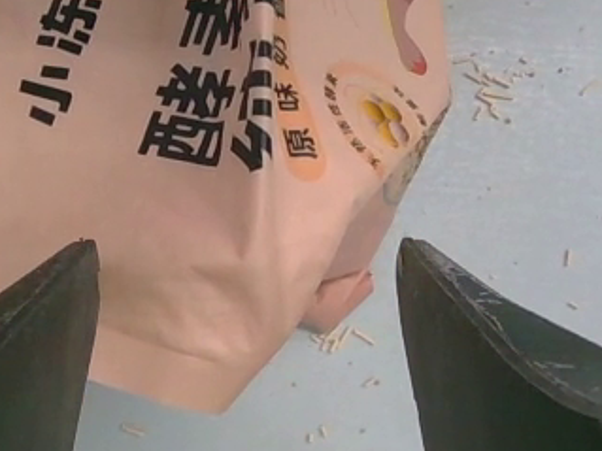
Estimate the distance between the camera and the spot at pixel (191, 295). In centimetres, please.
=> ~15.7 cm
Tell me the distance between the camera and the spot at pixel (251, 148). In centimetres, please.
=> ~15.4 cm
how far the spot at pixel (191, 295) from the spot at pixel (568, 163)
In centimetres, please.
=> ~21.5 cm
What distance separates the spot at pixel (368, 83) from the camera? In centimetres, please.
=> ~20.3 cm
What is the depth value of the spot at pixel (104, 395)? In centimetres, please.
=> ~31.0 cm
the depth at the spot at pixel (150, 83)? In centimetres, please.
=> ~17.2 cm
Is the spot at pixel (176, 148) more in the foreground than the spot at pixel (568, 163)?
=> yes
